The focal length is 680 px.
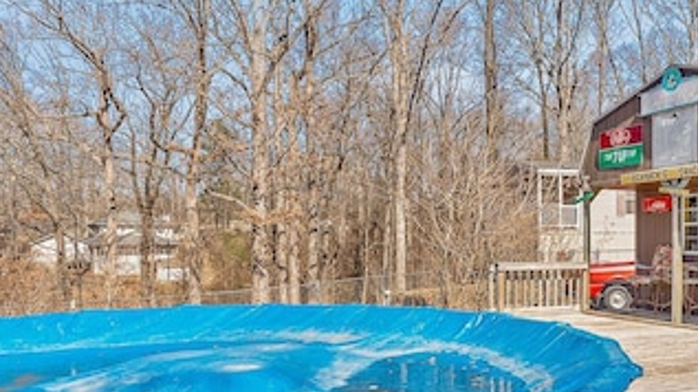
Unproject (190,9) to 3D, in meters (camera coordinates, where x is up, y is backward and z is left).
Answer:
(4.12, -16.31, 3.45)

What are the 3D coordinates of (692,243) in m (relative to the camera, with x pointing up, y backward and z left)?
(-0.67, -9.22, -4.94)

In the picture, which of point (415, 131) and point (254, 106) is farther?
point (415, 131)

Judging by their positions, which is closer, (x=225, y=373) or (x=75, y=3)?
(x=225, y=373)

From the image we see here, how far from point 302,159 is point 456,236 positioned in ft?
11.6

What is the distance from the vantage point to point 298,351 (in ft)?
26.9

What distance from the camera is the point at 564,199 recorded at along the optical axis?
748 inches

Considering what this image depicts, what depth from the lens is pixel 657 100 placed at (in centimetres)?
850

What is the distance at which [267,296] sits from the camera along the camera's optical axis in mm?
12428

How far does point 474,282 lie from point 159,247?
10.9 meters

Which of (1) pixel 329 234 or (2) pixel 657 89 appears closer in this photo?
(2) pixel 657 89

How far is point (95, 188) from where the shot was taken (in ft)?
57.6

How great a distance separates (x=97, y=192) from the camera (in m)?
17.5

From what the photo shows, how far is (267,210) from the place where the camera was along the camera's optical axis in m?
13.2

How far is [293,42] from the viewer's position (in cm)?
1553

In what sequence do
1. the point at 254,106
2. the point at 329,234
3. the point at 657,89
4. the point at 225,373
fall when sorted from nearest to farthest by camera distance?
1. the point at 225,373
2. the point at 657,89
3. the point at 254,106
4. the point at 329,234

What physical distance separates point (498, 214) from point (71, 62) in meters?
9.60

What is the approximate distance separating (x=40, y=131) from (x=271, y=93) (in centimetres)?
489

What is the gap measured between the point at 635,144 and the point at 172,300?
10359 millimetres

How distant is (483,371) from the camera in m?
6.98

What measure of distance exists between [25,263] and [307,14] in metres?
8.77

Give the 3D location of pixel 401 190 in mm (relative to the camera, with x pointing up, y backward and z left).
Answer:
(109, -15717, -1263)

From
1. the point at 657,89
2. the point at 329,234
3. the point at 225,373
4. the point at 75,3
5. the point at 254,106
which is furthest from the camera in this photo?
the point at 329,234
